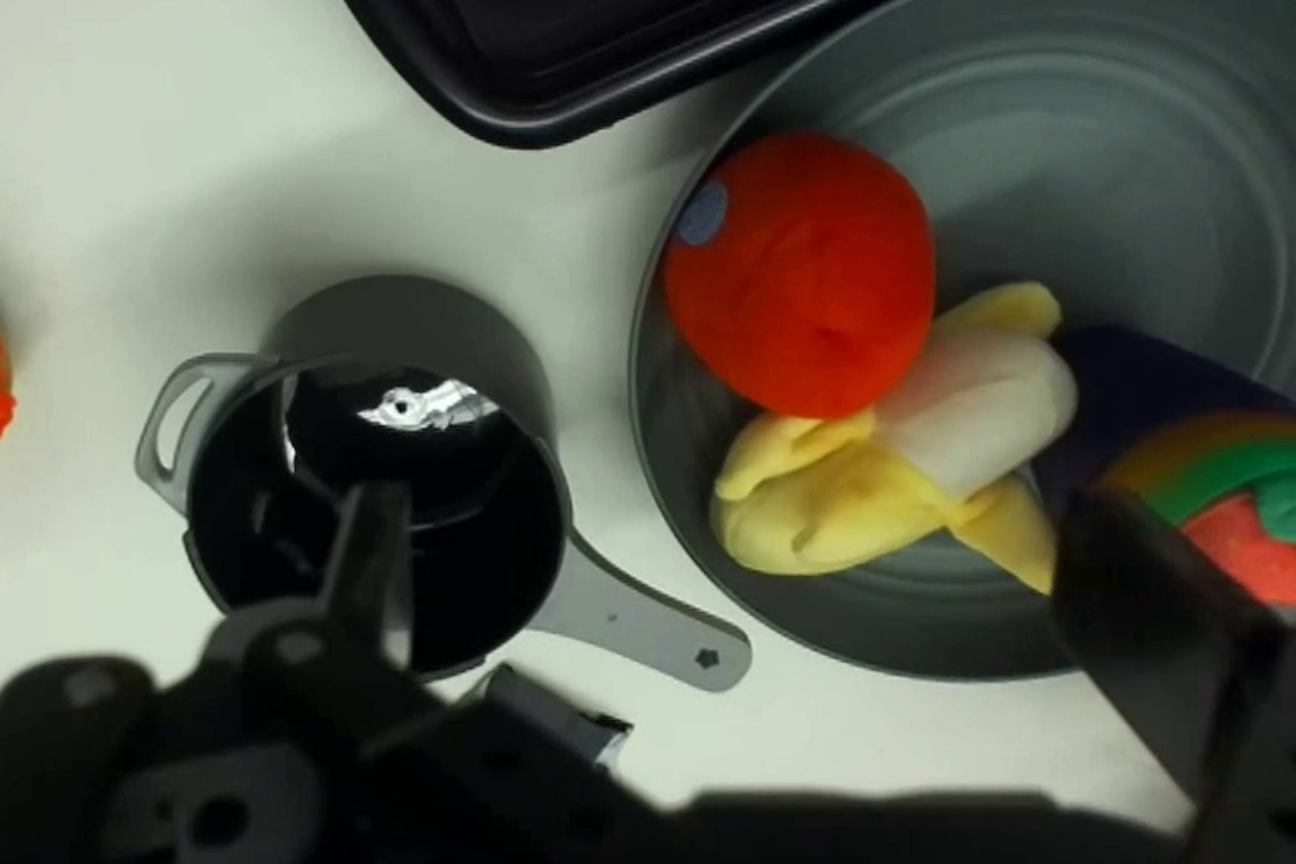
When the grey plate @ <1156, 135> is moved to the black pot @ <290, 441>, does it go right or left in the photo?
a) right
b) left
b)
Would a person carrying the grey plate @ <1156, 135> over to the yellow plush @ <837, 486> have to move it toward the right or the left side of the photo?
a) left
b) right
a)
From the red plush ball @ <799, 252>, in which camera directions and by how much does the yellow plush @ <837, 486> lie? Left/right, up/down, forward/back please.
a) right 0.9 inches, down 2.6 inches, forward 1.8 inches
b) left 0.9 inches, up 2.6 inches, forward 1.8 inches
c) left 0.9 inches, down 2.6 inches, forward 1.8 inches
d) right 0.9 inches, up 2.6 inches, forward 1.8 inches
a)
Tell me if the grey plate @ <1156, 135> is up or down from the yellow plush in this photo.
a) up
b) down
a)
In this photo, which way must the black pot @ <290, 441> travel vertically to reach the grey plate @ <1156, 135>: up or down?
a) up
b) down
a)
